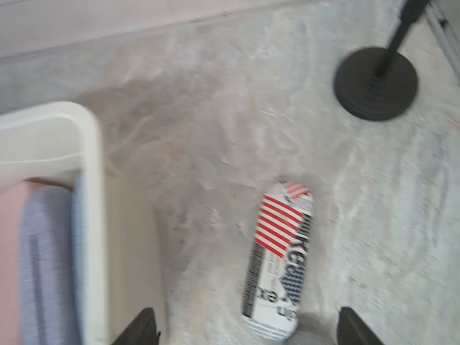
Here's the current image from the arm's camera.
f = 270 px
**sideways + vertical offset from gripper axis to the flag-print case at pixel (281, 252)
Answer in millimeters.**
Right 39 millimeters, down 123 millimeters

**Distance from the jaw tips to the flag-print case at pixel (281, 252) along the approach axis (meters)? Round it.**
0.16 meters

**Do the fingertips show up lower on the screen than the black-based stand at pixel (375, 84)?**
Yes

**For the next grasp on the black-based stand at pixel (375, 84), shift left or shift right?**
Right

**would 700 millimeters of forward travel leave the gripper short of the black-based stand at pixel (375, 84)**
No

